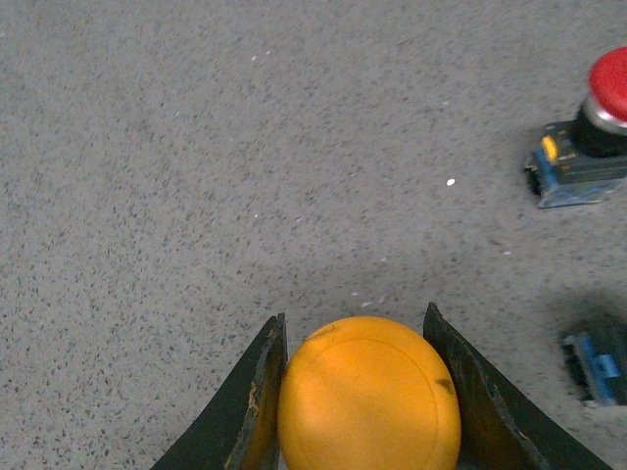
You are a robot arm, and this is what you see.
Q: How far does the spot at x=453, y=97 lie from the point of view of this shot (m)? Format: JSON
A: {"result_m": 0.250}
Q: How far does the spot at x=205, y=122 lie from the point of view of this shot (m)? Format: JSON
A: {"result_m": 0.264}
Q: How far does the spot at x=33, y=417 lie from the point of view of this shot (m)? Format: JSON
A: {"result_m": 0.190}
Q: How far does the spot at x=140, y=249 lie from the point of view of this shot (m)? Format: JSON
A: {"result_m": 0.226}
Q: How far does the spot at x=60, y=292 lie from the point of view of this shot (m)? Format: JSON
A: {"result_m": 0.219}
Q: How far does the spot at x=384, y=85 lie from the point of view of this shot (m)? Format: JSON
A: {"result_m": 0.261}
